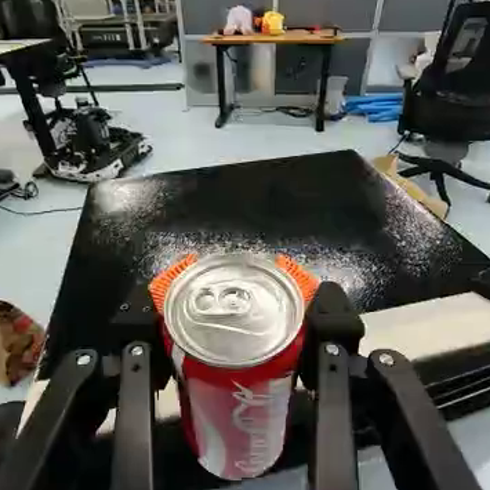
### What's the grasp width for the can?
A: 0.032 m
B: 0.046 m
B

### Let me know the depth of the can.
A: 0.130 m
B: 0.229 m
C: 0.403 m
A

